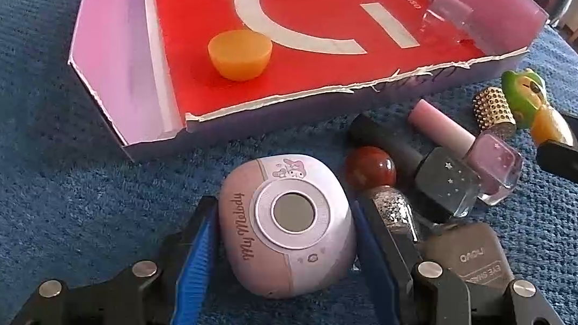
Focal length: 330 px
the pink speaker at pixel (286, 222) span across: 1.7 inches
